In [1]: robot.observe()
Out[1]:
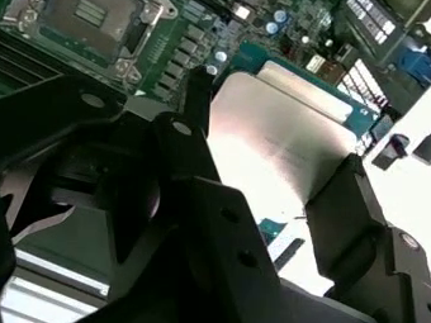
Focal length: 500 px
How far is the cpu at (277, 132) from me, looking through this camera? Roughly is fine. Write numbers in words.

Fifteen centimetres.

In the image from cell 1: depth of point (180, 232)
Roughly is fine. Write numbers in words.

Nine centimetres.

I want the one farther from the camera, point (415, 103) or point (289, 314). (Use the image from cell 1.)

Point (415, 103).

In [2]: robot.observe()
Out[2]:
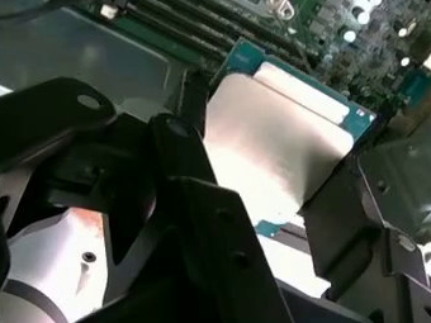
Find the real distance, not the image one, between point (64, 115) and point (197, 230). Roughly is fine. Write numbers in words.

Four centimetres.

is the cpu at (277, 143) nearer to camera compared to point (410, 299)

Nope.

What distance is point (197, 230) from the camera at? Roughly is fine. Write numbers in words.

Eight centimetres.

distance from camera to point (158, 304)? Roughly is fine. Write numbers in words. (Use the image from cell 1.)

Eight centimetres.

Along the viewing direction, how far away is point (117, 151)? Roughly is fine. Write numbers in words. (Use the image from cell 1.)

Eleven centimetres.

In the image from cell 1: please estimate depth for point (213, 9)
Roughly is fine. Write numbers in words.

Thirty-four centimetres.

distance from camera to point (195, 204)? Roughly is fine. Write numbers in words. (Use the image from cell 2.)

Nine centimetres.

